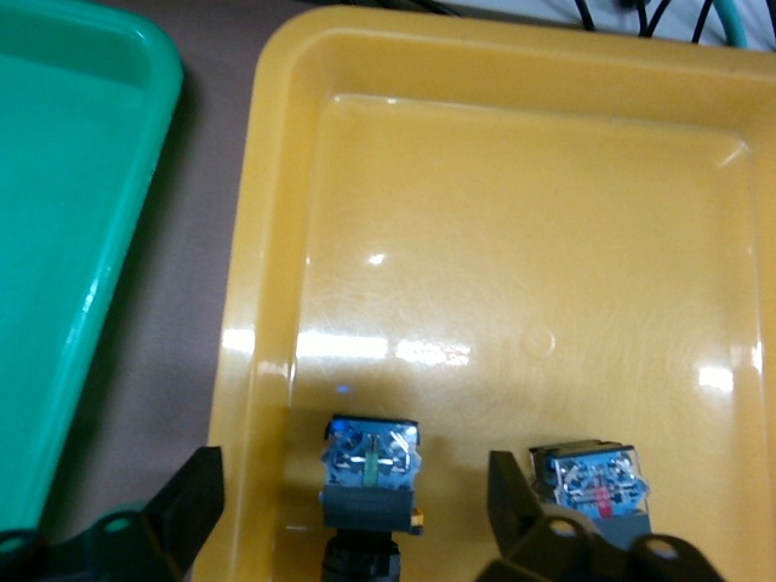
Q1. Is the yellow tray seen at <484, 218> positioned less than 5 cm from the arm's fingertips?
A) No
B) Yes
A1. A

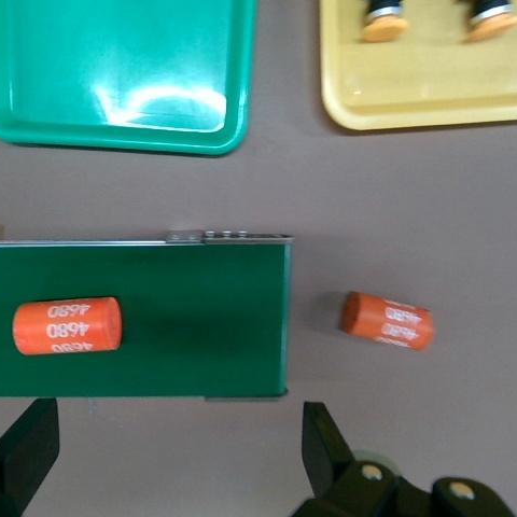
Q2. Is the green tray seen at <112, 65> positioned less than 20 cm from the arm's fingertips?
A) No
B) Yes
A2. A

